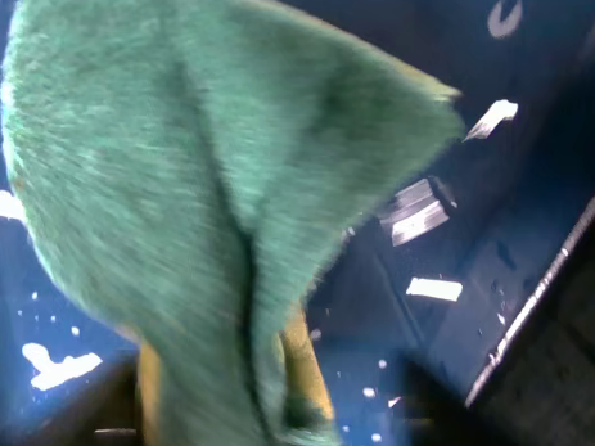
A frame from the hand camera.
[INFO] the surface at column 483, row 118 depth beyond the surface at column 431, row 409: 3.1 centimetres
